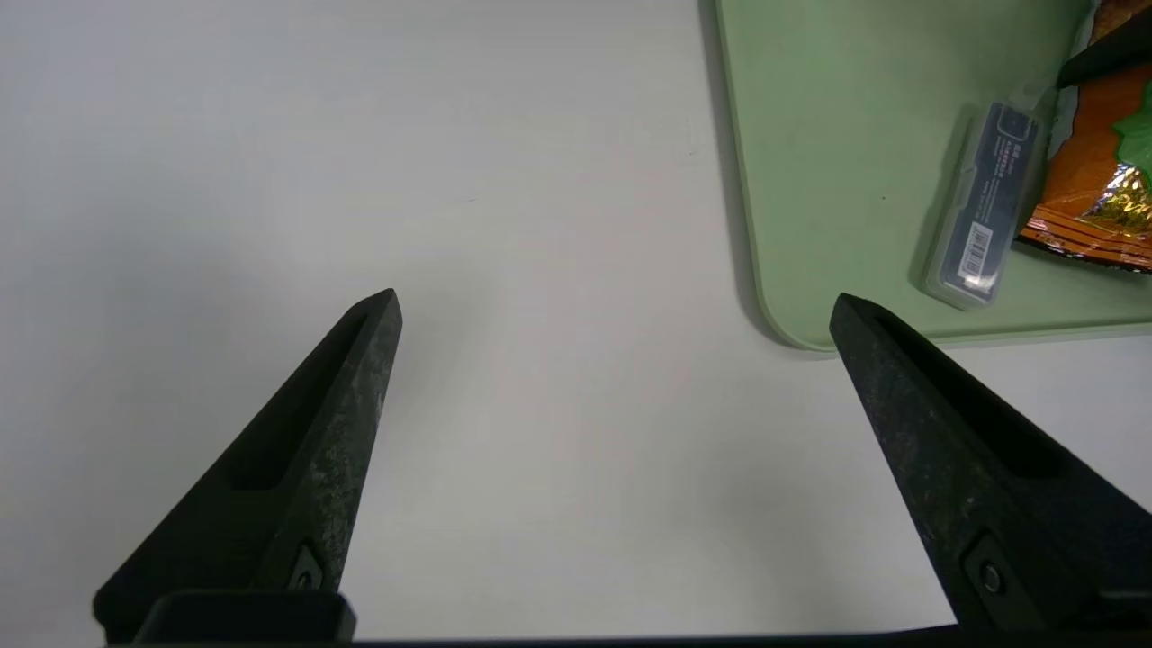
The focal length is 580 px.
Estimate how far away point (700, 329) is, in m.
0.31
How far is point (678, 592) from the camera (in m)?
0.28
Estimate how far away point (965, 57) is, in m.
0.35
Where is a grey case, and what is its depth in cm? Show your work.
Position in the image: (985, 207)
Endpoints: (952, 196), (1018, 217)
Apparent size = √((1018 - 952)² + (217 - 196)²) = 69 px
True size ≈ 3.8 cm
Depth = focal length · true size / apparent size = 580 · 3.8 / 69 = 31.9 cm
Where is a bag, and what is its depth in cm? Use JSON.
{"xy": [1093, 190], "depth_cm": 30.4}
